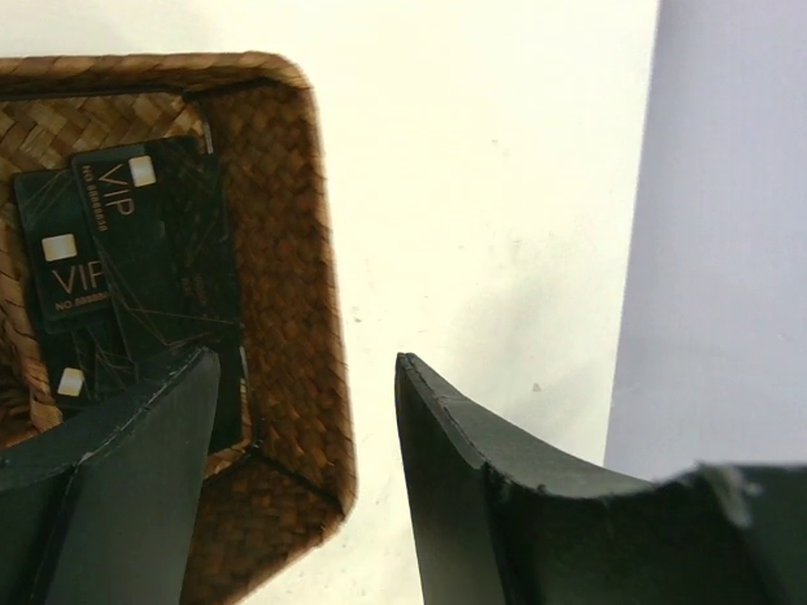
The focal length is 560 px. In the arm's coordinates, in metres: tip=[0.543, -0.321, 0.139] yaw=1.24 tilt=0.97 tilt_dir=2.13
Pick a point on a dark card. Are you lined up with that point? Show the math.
Dark card: at (68, 268)
Spot straight below the gripper: (129, 303)
Error right in the image ≈ -0.024 m
Error up in the image ≈ 0.016 m
Image right, in the arm's axes = (cos(yaw), sin(yaw)) = (cos(1.24), sin(1.24)) = (0.325, 0.946)
Image up, in the arm's axes = (-sin(yaw), cos(yaw)) = (-0.946, 0.325)
Move = error right * image right + error up * image up = -0.024 * (0.325, 0.946) + 0.016 * (-0.946, 0.325) = (-0.023, -0.018) m
Target = tip + move = (0.543, -0.321) + (-0.023, -0.018) = (0.520, -0.339) m
Distance to move = sqrt((-0.023)^2 + (-0.018)^2) = 0.029 m
Lined up (within 0.02 m)? 0.029 >= 0.02, so no
